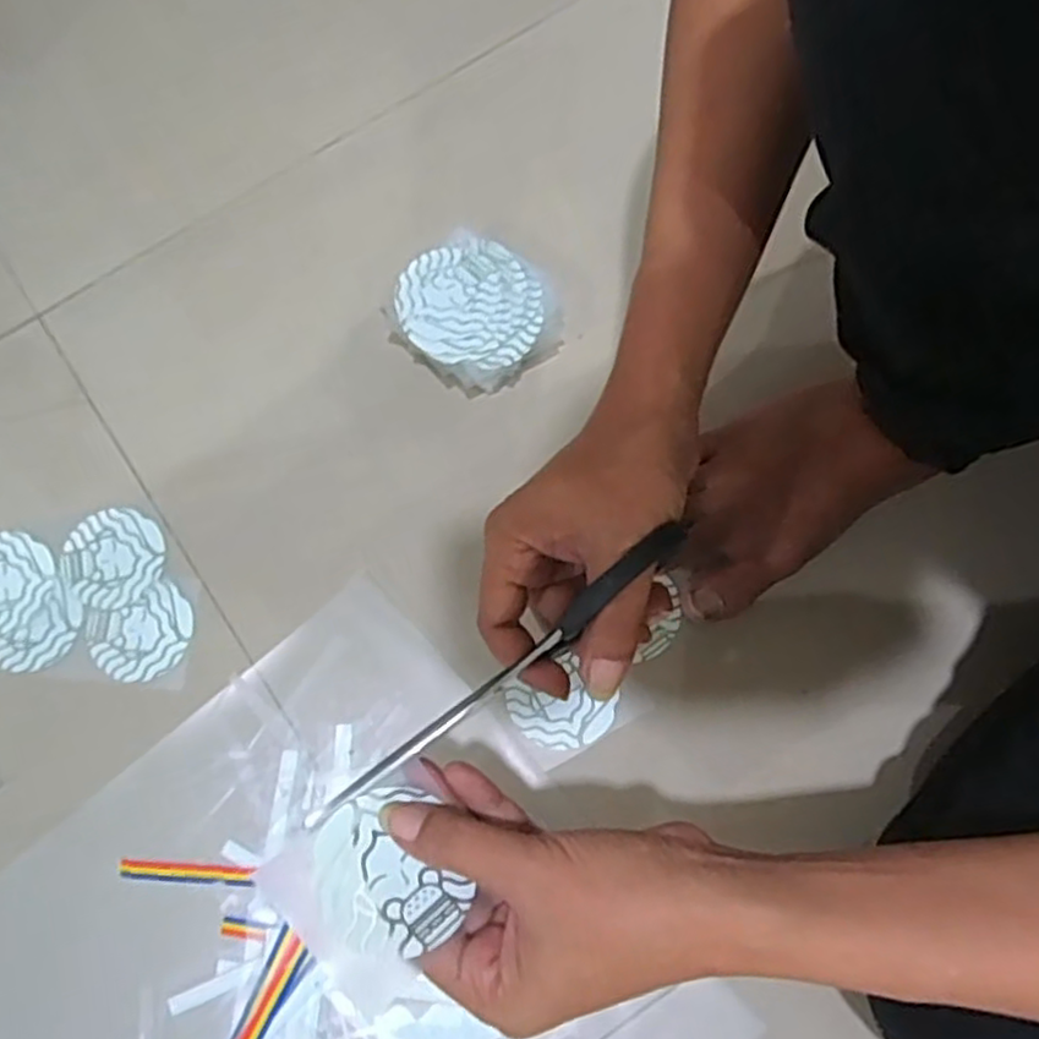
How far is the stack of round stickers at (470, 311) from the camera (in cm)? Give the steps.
Edge pixels: (393, 302), (549, 302)
True span ≈ 10.6 cm
Apparent span = 549 − 393 = 156 px
Focal length ≈ 820 px
Depth = focal length × true span ÷ apparent span = 820 × 10.6 ÷ 156 = 55.7 cm
